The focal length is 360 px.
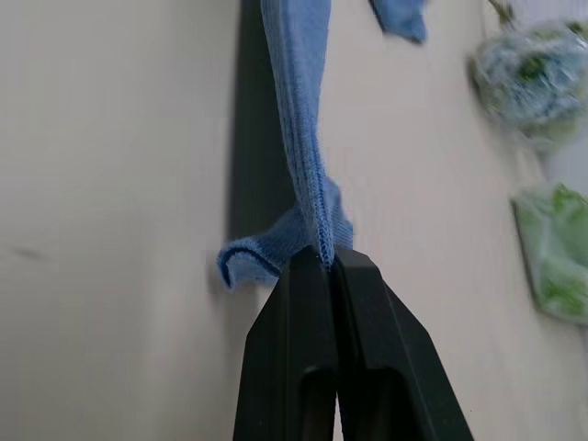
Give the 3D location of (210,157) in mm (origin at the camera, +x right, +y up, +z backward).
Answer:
(-32, 23, -136)

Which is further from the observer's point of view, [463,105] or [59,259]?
[463,105]

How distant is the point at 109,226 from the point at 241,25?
0.11 m

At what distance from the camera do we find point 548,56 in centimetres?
37.2

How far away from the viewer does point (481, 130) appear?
418mm

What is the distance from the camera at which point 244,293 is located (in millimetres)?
132

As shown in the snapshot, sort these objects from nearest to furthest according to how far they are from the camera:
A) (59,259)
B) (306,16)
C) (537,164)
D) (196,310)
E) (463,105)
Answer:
(59,259), (196,310), (306,16), (463,105), (537,164)

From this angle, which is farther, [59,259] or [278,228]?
[278,228]

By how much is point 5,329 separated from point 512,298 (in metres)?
0.42

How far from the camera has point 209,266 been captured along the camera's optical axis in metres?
0.12

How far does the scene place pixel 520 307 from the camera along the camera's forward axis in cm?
38.7

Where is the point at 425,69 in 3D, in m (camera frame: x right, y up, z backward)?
(0.122, 0.139, -0.331)

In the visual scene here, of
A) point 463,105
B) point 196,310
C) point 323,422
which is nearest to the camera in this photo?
point 323,422

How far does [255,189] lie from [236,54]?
0.203 ft

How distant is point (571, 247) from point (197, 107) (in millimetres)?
440

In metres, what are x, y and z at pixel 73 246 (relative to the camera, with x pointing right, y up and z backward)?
(-0.059, -0.007, -0.096)

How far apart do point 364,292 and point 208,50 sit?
12.3 centimetres

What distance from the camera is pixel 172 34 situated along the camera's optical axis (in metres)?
0.14

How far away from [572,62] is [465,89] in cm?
10.6

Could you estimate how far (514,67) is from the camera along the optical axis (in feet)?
1.27

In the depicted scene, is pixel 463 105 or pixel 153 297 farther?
pixel 463 105

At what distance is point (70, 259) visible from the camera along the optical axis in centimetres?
9.5

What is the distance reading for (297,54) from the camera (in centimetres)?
11.8
